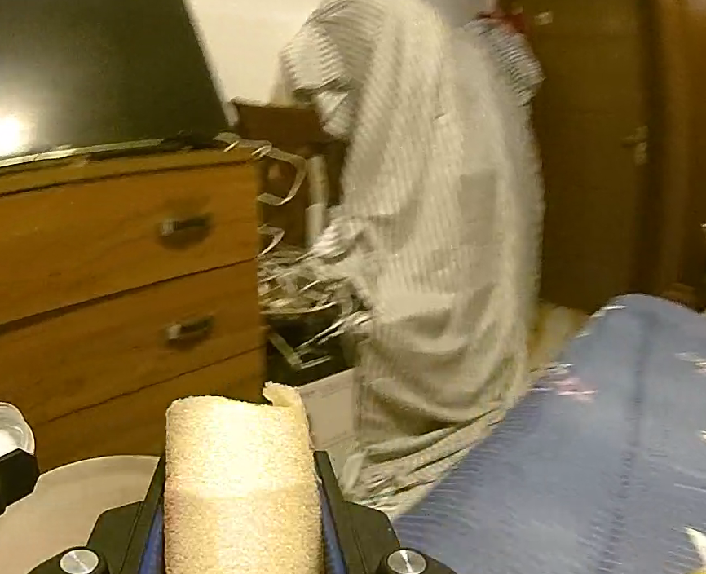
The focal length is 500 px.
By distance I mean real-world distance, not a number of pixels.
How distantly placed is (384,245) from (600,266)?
1.59 m

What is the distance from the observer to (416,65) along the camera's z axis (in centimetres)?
127.6

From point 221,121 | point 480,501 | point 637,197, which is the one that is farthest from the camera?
point 637,197

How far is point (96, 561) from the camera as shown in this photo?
0.211ft

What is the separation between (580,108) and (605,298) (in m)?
0.93

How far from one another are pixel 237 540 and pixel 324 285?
105.2cm

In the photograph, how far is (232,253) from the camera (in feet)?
2.75

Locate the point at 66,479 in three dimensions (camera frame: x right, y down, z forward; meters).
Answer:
(-0.256, 0.174, 0.377)

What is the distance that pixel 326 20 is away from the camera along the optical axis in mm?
1362

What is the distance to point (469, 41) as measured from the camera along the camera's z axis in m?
1.66

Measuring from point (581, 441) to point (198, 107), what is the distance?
0.94 m

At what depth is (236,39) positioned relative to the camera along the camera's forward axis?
3.968ft

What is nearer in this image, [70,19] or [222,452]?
[222,452]

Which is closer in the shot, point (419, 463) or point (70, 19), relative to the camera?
point (70, 19)

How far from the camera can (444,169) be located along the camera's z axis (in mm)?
1310

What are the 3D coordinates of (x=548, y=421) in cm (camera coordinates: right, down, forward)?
(25.0, 15.7, 57.9)

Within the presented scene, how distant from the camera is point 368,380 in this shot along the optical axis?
1121 mm
